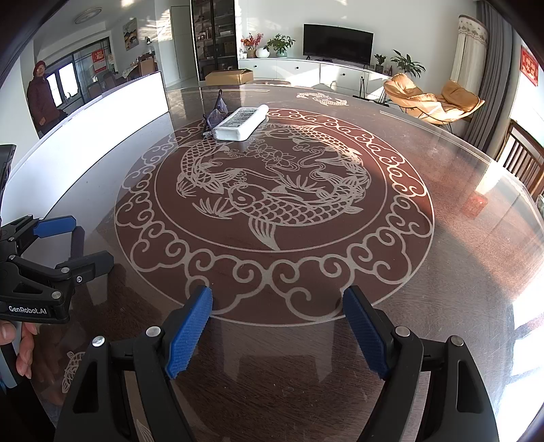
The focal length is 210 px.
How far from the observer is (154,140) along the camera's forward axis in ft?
0.910

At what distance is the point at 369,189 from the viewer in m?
0.192

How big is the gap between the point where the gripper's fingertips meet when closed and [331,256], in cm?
4.8

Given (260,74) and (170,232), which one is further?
(260,74)

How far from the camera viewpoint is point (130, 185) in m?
0.205

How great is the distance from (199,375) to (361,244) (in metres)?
0.145

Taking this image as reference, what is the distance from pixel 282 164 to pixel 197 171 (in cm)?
9.3

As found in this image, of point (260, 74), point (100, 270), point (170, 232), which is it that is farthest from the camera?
point (260, 74)

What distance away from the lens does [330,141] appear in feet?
0.823

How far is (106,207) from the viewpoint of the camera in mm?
184

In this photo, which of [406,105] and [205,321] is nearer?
[205,321]

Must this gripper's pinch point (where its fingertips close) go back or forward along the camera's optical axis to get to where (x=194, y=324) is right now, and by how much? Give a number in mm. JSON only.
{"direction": "back", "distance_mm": 40}

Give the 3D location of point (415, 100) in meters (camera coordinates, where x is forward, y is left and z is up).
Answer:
(1.070, -1.064, 1.008)

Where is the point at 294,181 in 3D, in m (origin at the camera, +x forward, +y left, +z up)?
(0.197, -0.019, 0.051)

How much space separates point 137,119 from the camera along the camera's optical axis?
0.300 metres

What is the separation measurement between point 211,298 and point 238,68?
334.8 cm

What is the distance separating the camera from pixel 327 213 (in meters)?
0.172

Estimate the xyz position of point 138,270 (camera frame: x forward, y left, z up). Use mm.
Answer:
(138, 108, -28)

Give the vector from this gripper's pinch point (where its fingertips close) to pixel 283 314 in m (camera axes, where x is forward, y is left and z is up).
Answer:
(-0.007, -0.004, -0.013)

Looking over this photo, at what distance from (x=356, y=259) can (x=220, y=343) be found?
4.27 inches

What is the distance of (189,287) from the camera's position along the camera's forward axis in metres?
0.132

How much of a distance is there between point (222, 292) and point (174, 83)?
16.197 feet

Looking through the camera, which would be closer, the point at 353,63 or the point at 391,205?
the point at 391,205

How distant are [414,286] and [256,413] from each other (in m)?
0.137

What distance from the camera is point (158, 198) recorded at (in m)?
0.188

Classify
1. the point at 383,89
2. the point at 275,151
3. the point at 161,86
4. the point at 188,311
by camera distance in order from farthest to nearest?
1. the point at 383,89
2. the point at 161,86
3. the point at 275,151
4. the point at 188,311

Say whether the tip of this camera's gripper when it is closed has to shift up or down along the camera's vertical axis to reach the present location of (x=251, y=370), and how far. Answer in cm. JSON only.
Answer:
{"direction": "down", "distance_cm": 4.1}
